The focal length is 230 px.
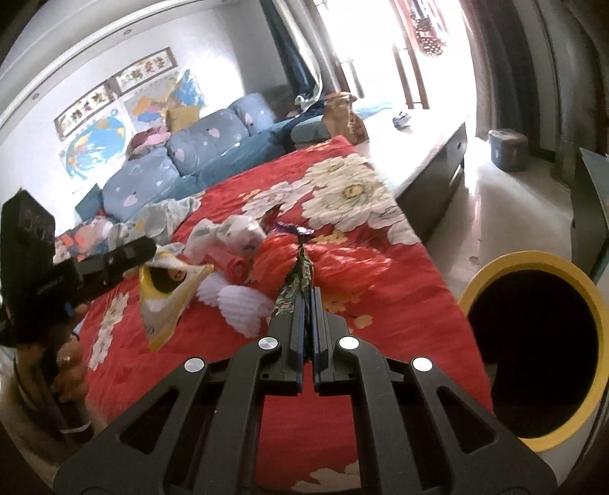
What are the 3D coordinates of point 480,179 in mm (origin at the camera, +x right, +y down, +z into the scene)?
(1166, -418, 1191)

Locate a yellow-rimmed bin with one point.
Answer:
(533,350)

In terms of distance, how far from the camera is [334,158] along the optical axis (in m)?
0.547

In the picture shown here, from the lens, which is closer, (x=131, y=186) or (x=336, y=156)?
(x=336, y=156)

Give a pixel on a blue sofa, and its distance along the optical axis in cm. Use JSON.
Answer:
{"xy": [182, 160], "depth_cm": 223.9}

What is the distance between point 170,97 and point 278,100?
56.30 inches

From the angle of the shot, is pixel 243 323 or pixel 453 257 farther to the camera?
pixel 453 257

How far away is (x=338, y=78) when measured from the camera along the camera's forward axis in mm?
2296

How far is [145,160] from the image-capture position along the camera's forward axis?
2046 mm

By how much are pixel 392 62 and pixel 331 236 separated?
2541 millimetres

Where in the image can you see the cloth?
[384, 278]

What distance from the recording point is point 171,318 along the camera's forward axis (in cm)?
12.6

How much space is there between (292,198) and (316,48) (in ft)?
8.834

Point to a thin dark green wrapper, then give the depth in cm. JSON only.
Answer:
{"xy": [299, 274], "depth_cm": 12.9}

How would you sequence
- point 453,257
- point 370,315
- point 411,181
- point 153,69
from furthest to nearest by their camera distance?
point 153,69, point 453,257, point 411,181, point 370,315

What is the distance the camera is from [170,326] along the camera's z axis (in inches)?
4.96

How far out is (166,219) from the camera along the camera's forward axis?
1.742ft

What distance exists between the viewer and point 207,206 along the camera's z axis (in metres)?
0.621

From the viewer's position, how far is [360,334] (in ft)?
0.626

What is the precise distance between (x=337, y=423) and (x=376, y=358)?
115 mm

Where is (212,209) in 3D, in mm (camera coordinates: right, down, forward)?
(-241, -86, 582)
